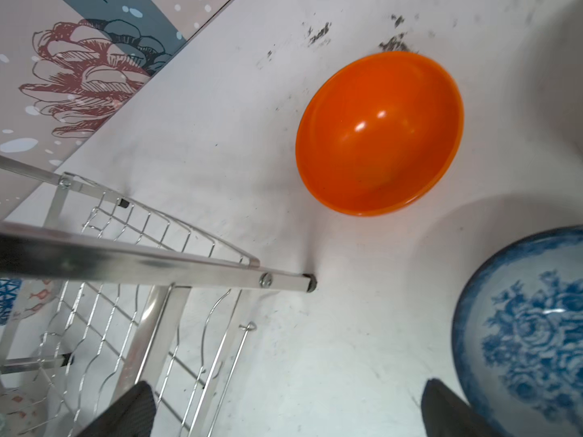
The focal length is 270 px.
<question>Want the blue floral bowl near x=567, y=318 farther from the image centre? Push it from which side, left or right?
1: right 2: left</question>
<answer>2</answer>
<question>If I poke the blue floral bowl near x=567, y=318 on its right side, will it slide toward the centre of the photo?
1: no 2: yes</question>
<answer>2</answer>
